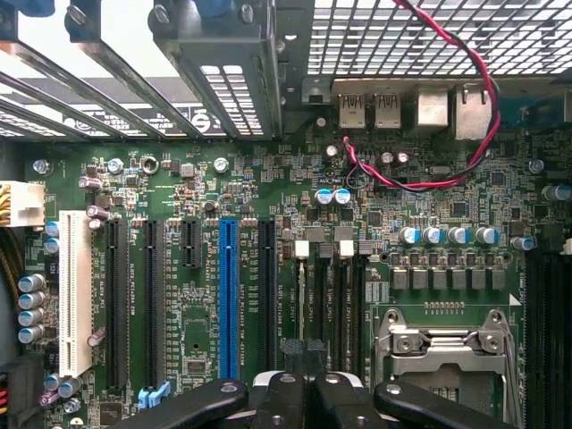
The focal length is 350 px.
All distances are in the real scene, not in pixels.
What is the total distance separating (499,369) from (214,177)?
0.18 metres

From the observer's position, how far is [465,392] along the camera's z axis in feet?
0.62

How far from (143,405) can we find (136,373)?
22mm

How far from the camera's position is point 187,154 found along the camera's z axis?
0.637 ft

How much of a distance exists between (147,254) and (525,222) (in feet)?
0.67

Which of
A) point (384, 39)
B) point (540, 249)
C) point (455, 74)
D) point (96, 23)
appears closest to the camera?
point (96, 23)

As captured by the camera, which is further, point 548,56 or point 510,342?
point 510,342

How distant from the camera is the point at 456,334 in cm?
18.8

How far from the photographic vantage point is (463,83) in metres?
0.16

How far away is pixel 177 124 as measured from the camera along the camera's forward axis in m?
0.16

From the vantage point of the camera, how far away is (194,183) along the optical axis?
0.637 ft

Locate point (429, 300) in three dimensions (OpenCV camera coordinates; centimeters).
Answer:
(7.9, 4.5, 19.2)

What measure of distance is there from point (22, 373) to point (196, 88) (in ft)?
0.57

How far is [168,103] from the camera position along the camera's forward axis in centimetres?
13.4

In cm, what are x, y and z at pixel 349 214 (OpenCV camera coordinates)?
(3.5, -0.2, 19.2)

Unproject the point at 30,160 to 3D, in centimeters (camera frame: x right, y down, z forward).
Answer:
(-14.3, -3.3, 19.5)

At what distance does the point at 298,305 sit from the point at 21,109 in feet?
0.51

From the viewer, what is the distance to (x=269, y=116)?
0.15m

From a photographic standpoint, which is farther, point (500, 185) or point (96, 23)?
point (500, 185)

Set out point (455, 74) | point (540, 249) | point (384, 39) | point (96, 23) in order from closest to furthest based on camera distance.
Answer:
point (96, 23) < point (384, 39) < point (455, 74) < point (540, 249)

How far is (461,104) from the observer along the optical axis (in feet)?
0.53

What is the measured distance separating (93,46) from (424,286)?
177 millimetres
